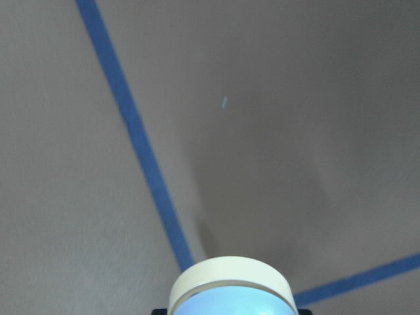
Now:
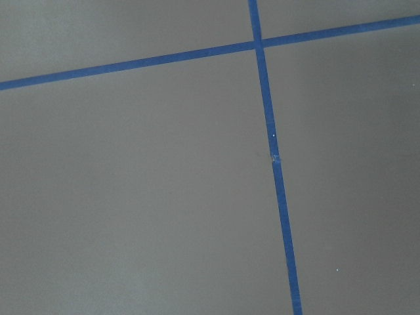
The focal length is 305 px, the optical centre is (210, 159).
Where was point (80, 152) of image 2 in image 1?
out of view
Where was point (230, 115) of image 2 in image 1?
out of view
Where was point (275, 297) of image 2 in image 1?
[122, 204]
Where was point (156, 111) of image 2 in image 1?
out of view
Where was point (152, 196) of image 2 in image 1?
out of view
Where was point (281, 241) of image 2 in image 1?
[106, 95]
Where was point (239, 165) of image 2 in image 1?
out of view
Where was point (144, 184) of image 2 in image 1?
out of view
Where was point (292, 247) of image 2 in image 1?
[129, 104]
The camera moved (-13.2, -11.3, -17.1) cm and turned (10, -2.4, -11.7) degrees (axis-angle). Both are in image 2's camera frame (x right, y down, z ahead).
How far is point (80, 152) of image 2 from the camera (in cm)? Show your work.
In image 1: out of view, so can't triangulate
Depth by eye ≈ 37.2 cm
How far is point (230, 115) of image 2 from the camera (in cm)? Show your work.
In image 1: out of view, so can't triangulate
Depth by eye ≈ 36.2 cm
